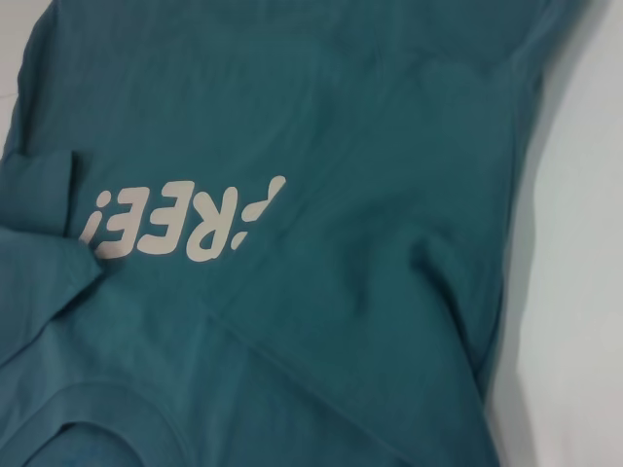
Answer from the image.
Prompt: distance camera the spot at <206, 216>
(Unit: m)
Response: Roughly 0.381 m from the viewpoint.

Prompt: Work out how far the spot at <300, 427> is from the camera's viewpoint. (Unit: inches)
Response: 11.1 in or so.

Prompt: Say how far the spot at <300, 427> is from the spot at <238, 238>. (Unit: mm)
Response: Close to 125 mm.

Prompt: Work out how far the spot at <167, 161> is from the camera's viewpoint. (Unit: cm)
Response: Roughly 42.5 cm.

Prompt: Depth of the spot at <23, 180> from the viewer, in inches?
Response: The spot at <23, 180> sits about 19.5 in away.

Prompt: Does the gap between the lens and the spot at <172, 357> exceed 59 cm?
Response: No.

